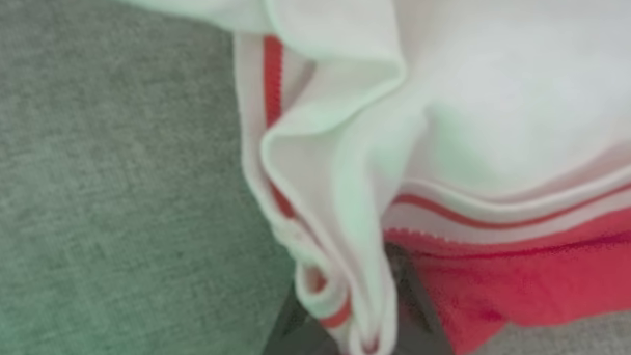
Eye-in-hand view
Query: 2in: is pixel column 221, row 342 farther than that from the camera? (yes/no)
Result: yes
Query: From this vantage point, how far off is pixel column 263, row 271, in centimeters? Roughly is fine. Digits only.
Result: 9
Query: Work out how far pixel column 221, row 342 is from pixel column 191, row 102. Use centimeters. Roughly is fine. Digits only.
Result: 4
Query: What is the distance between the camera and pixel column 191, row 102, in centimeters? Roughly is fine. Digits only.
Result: 9
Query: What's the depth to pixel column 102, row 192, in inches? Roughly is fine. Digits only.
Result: 3
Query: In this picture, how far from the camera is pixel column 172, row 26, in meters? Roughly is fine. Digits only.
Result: 0.09
